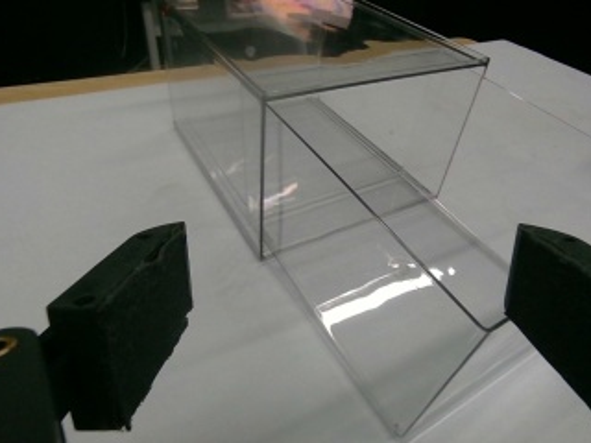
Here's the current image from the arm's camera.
What's the distance from my viewpoint to the spot at x=28, y=257 in mm? Answer: ~249 mm
In this photo, does the spot at x=401, y=379 lie less than 80 mm from the point the shot was taken from? Reply YES or NO. Answer: NO
What's the distance to the spot at x=26, y=133 from the camera position in mm? Answer: ~348 mm
How far off is the spot at x=28, y=257 from the spot at x=418, y=143 in mm? Answer: ~277 mm
What depth does the camera see the spot at x=196, y=23 at in mm? Answer: ~296 mm
